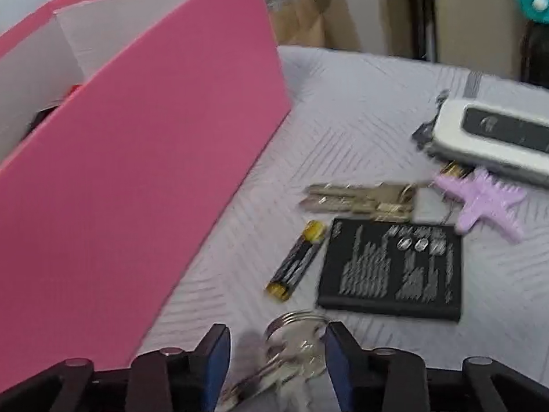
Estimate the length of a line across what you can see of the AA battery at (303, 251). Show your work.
True span ≈ 4.6 cm
Opposite edges: (274, 298), (323, 222)
Span in the image = √((323 - 274)² + (298 - 222)²) = 90 px
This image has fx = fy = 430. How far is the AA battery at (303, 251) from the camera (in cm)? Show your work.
Distance from the camera = focal length · true span / span in the image = 430 · 4.6 / 90 = 22.0 cm
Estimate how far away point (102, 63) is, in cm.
33.5
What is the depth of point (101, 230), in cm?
16.3
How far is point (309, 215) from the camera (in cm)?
23.0
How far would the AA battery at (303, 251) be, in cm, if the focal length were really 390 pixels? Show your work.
Distance from the camera = focal length · true span / span in the image = 390 · 4.6 / 90 = 19.9 cm
